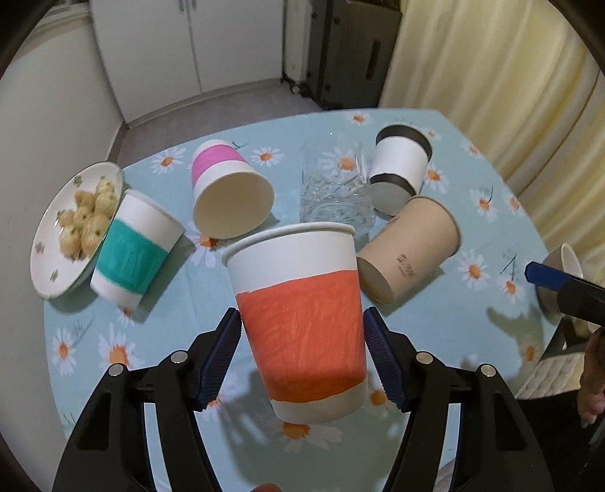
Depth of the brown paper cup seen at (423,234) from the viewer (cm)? ~17.0 centimeters
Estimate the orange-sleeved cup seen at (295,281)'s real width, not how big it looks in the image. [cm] ~5.6 centimeters
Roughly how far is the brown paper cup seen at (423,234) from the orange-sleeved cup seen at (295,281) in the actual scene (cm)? ~12.7 centimeters
